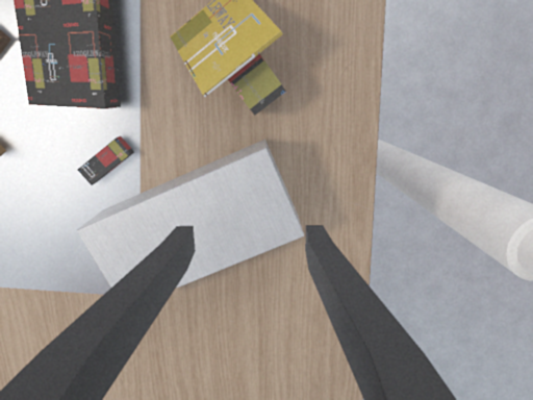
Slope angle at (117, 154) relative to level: 1°
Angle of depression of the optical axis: 74°
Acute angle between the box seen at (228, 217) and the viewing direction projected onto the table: 70°
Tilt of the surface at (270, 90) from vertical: 90°
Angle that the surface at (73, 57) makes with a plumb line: 66°
